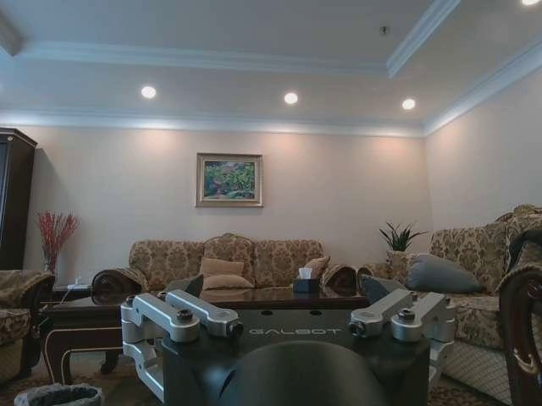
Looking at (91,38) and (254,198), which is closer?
(91,38)

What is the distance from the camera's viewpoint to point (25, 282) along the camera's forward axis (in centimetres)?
213.9

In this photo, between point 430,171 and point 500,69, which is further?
point 430,171

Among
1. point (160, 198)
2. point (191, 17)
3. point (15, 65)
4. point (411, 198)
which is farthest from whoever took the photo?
point (411, 198)

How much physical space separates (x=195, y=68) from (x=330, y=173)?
2045mm

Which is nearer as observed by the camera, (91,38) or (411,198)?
(91,38)

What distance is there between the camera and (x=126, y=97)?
3.675 m

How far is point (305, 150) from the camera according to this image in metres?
4.238

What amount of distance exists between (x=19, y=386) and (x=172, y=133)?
2.885m

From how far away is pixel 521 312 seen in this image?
139.3 centimetres

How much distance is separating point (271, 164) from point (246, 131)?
524 millimetres

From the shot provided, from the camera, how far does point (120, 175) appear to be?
151.70 inches

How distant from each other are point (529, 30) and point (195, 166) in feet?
11.214

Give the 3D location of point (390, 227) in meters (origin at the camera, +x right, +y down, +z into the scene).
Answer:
(1.475, 0.252, 4.024)

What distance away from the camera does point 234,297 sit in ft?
6.153

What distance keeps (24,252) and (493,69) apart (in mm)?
5197

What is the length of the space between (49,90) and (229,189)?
2182mm

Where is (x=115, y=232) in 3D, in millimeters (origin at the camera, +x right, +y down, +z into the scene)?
(-1721, 291, 3721)

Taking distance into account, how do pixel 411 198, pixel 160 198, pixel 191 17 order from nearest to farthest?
pixel 191 17 < pixel 160 198 < pixel 411 198

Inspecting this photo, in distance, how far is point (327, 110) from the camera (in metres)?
4.122

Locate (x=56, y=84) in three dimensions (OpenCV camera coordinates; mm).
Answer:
(-2180, -1257, 3373)

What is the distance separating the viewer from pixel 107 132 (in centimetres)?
392.8

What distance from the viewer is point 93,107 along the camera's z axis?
3880 millimetres
